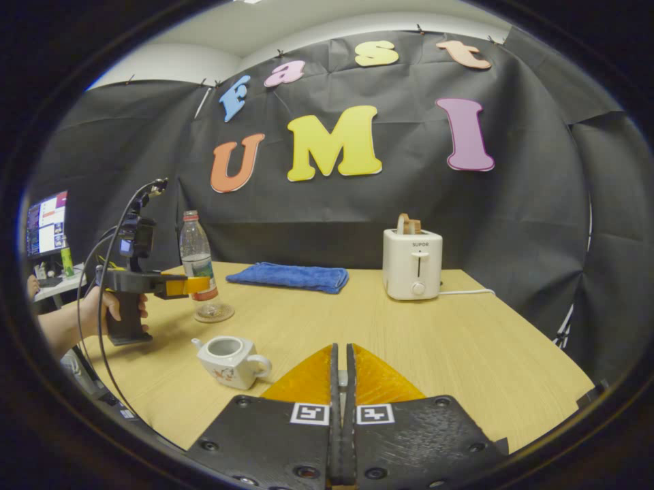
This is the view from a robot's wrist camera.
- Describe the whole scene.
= A light wooden table holds a small white teapot, a bottle, a blue cloth and a white toaster with bread in it. At the left, a hand holds a second gripper near the bottle. Behind the table, a black backdrop carries colourful letters spelling "Fast UMI".
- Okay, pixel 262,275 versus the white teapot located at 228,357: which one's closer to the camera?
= white teapot located at 228,357
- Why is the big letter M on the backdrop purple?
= The letter M is yellow, not purple.
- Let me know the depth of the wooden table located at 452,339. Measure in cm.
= 27.3
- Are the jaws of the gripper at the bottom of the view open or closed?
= Closed, or very nearly so.
